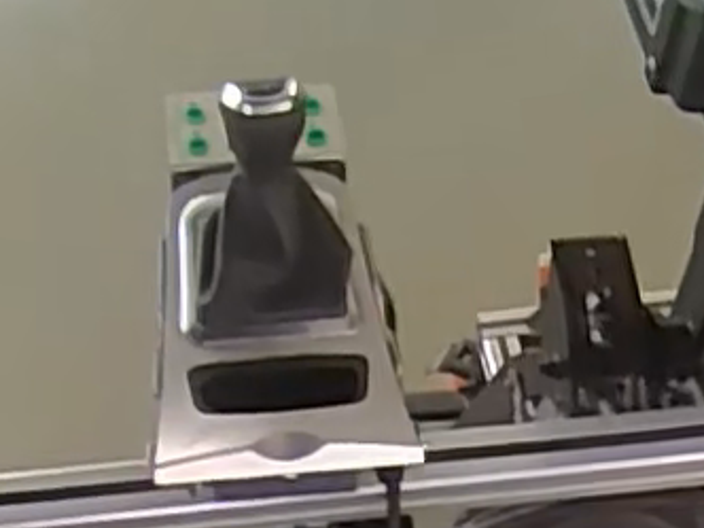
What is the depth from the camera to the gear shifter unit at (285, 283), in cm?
75.8
